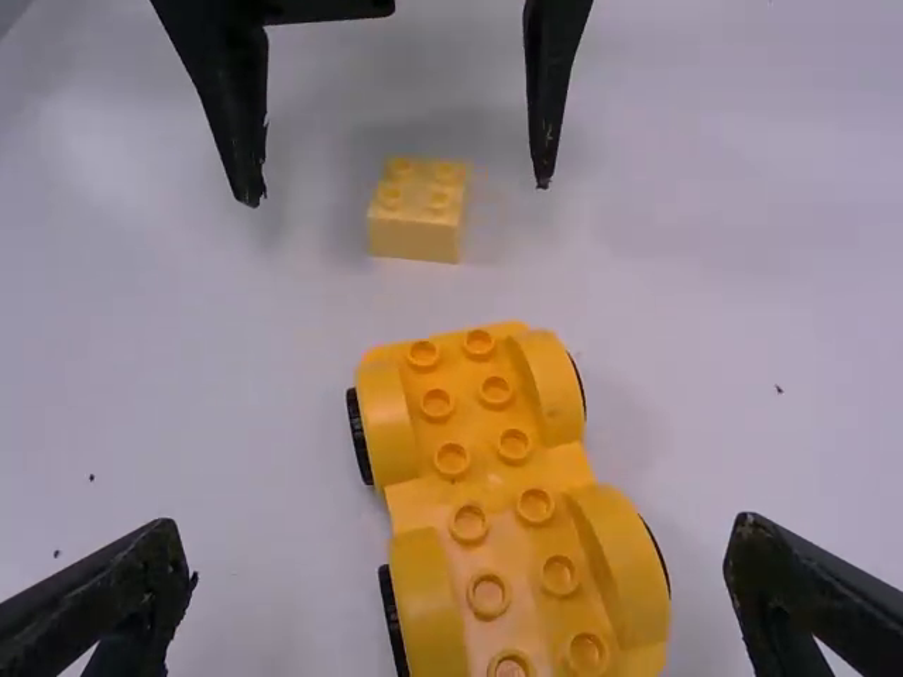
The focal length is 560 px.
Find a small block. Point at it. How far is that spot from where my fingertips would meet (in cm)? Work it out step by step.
Where the fingertips would meet: at (457, 547), depth ≈ 9.5 cm
Small block: at (419, 210), depth ≈ 19.4 cm
Ahead = object depth - fingertip depth = 19.4 - 9.5 = 9.9 cm
Right of the fingertips ≈ -1.2 cm
Down from the fingertips ≈ -8.2 cm
Straight-line distance = sqrt(ahead^2 + right^2 + down^2) = sqrt(9.9^2 + (-1.2)^2 + (-8.2)^2) = 12.9 cm
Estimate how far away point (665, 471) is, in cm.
15.9
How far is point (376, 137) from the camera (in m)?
0.250
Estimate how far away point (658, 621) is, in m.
0.113
